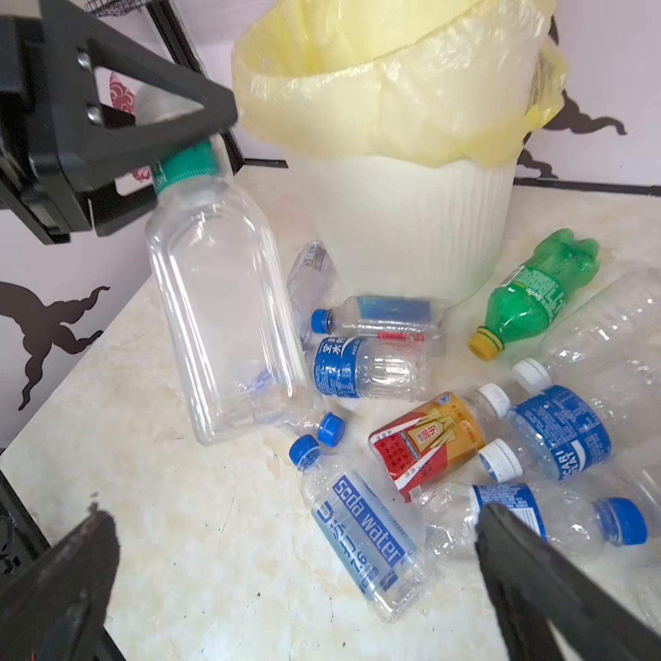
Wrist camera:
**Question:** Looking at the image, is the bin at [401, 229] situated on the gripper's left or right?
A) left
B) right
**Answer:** B

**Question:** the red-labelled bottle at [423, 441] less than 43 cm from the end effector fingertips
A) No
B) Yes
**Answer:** B

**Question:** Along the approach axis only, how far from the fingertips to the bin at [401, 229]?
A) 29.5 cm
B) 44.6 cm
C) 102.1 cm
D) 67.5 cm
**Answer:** A

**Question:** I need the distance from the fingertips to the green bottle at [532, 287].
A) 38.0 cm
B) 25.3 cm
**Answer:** A

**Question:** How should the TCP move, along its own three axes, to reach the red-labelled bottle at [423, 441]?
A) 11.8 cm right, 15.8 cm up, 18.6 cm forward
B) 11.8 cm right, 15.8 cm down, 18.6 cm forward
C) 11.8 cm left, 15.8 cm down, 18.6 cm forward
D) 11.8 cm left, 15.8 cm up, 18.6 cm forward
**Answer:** B

